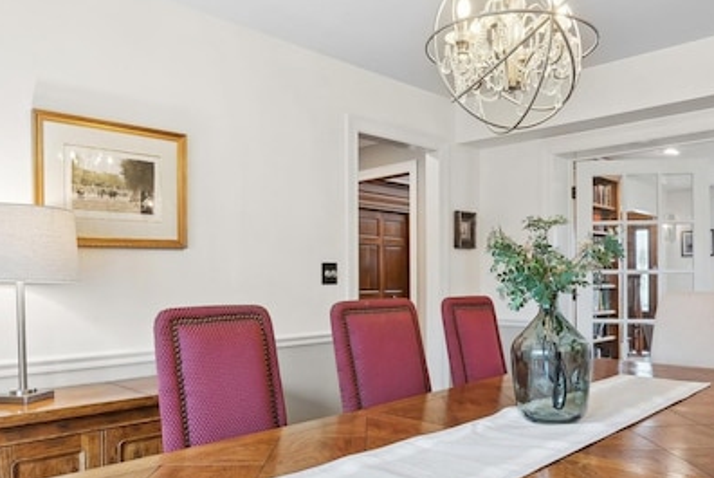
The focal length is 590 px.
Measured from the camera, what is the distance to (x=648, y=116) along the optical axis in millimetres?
3358

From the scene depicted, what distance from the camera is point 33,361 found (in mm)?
2224

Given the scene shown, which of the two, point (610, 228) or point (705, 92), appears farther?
point (610, 228)

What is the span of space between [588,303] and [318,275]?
6.34 ft

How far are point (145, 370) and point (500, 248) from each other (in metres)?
1.71

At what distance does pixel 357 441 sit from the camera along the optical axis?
137 centimetres

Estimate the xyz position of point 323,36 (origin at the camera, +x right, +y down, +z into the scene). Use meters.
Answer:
(-0.16, -1.01, 3.08)

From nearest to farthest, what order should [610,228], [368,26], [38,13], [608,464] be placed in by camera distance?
[608,464]
[38,13]
[368,26]
[610,228]

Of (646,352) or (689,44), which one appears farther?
(646,352)

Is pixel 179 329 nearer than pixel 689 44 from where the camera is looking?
Yes

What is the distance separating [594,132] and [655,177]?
60 centimetres

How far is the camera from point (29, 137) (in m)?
2.30

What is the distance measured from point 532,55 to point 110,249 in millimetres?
1774

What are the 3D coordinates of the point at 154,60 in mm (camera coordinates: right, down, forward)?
(-864, -759, 2666)

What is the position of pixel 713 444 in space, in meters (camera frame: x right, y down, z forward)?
(0.82, 0.47, 1.28)

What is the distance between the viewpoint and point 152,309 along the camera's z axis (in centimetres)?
256

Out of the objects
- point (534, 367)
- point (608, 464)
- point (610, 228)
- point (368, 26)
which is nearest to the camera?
point (608, 464)

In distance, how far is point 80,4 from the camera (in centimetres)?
248

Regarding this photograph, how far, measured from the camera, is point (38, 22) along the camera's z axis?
2370mm

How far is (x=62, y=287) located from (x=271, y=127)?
1.26m

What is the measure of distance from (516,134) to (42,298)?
2.85 m

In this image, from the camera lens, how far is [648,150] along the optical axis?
3.72 m

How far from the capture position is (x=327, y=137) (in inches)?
130
